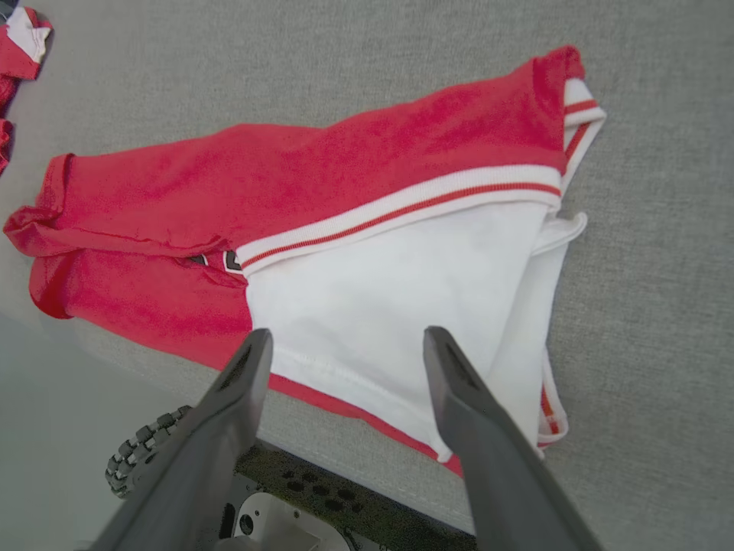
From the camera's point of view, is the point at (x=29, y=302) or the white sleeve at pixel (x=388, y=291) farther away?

the point at (x=29, y=302)

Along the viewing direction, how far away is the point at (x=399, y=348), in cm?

approx. 17 cm

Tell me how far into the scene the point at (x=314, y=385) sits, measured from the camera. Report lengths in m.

approx. 0.19 m

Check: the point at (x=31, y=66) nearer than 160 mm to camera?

no

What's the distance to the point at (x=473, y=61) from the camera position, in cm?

approx. 19 cm

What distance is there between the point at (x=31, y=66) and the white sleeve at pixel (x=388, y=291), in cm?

approx. 48 cm

